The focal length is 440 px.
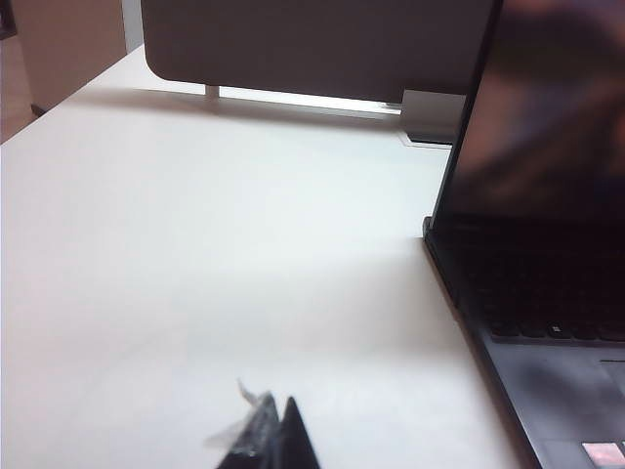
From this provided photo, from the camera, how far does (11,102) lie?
2.381 m

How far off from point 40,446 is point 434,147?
0.592 m

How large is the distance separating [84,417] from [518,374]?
253 mm

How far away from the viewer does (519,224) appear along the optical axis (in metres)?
0.411

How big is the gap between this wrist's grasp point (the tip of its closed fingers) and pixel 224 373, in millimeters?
194

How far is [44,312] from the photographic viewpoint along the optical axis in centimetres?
30.2

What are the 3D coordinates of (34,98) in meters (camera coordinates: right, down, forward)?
(-1.381, -0.664, 2.146)

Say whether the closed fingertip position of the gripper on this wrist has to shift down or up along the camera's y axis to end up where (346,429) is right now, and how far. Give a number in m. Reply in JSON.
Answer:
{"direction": "down", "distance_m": 0.072}

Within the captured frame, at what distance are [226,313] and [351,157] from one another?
0.337 m

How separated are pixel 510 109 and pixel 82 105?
58.2cm

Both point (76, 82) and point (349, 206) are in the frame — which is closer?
point (349, 206)

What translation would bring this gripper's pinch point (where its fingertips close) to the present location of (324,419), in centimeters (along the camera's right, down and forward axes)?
(1.1, 6.8, 16.1)

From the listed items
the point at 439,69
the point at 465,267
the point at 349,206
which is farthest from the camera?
the point at 439,69

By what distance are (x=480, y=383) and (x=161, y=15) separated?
2.143ft

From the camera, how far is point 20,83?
2.545m

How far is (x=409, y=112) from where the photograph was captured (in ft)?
2.406

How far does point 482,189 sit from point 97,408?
13.06 inches

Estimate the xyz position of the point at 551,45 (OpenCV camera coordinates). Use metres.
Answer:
(0.170, -0.140, 0.329)

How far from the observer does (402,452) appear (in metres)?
0.244

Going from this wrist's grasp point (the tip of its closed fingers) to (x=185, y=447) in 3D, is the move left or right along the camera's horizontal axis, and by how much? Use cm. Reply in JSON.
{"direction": "left", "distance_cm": 6.2}

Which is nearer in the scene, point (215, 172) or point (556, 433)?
point (556, 433)

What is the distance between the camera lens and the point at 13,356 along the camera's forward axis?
269mm

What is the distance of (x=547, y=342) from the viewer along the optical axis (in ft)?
0.993

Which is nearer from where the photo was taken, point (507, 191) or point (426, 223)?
point (507, 191)

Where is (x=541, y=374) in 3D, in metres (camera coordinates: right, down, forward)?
(0.137, 0.087, 0.278)

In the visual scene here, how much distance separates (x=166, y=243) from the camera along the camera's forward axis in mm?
383

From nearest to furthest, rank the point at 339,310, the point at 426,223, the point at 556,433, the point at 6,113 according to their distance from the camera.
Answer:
the point at 556,433, the point at 339,310, the point at 426,223, the point at 6,113
